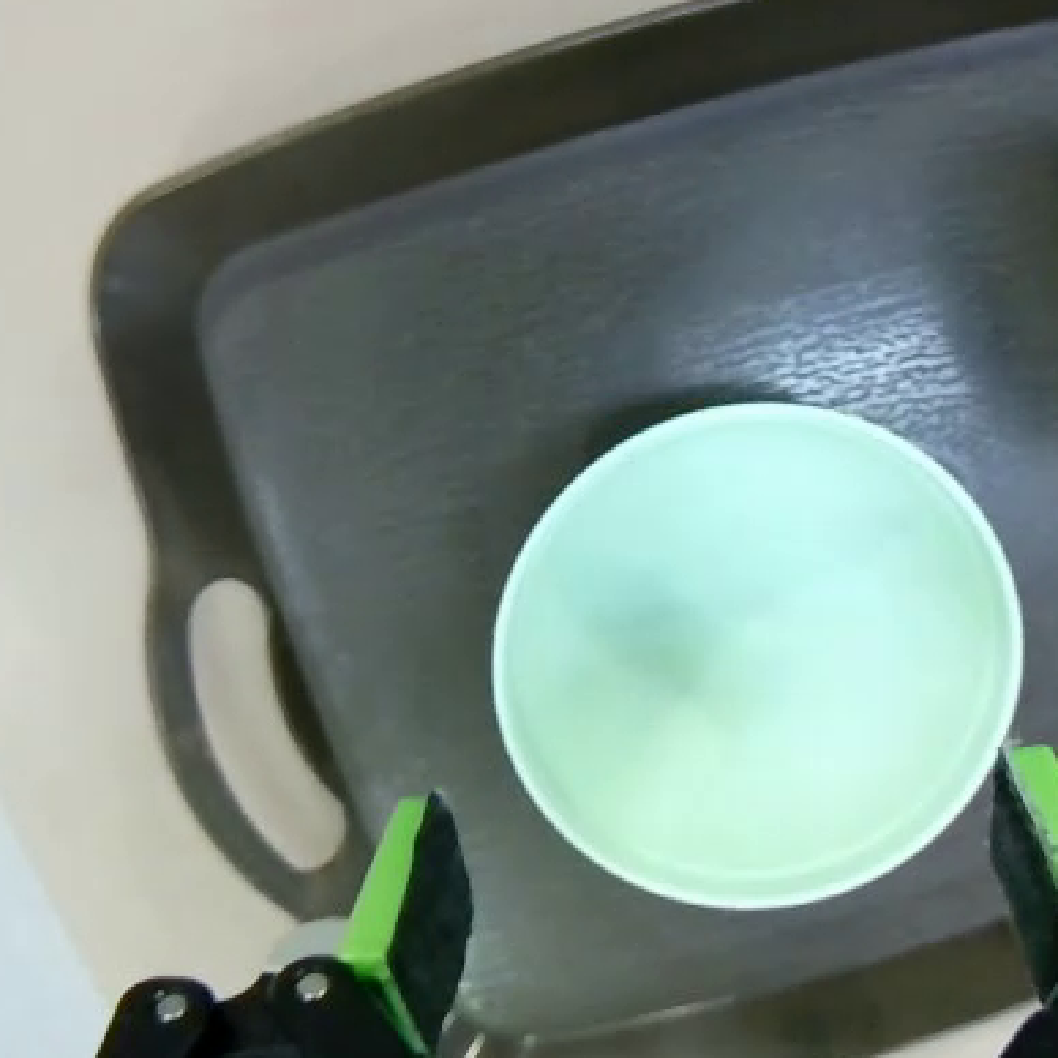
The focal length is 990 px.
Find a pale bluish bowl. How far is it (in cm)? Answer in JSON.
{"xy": [759, 658], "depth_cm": 24.2}
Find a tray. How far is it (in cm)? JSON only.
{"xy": [857, 189], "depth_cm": 25.8}
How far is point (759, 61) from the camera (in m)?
0.248
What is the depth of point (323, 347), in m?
0.246
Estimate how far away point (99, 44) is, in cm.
23.2
